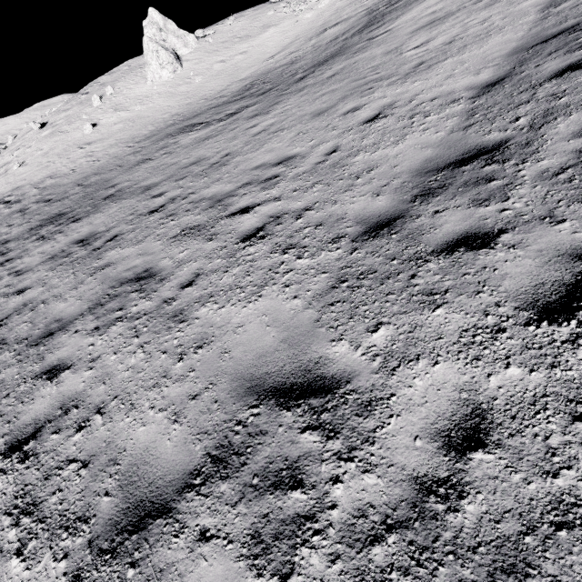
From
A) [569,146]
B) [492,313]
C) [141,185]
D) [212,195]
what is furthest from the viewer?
[141,185]

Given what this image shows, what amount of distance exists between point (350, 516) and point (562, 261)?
274cm

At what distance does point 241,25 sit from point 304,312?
3020cm

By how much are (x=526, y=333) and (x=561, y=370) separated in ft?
1.10

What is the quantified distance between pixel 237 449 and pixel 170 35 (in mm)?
30719

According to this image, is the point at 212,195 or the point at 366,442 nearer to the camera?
the point at 366,442

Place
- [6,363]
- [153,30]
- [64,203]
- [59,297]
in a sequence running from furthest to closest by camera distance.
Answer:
[153,30], [64,203], [59,297], [6,363]

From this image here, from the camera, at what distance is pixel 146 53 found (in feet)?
68.2

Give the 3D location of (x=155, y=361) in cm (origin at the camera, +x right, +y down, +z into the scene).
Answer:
(-175, 90, 374)

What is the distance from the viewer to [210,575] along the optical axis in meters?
2.05

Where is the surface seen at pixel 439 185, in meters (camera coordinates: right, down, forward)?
(2.11, -1.51, 4.14)

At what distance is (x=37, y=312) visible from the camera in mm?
5871

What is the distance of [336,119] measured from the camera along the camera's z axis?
7.35 meters

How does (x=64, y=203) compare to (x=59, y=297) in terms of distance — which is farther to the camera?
(x=64, y=203)

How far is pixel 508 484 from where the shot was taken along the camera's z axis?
1.82m

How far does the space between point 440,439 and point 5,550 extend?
13.0ft

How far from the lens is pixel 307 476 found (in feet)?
7.42

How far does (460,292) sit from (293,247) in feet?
7.78

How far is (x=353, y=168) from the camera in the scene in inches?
215

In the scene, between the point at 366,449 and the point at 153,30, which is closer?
the point at 366,449

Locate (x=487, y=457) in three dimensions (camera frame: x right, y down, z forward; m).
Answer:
(1.31, 1.11, 1.94)

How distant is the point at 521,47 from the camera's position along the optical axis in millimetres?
6000

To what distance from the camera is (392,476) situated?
2.08m
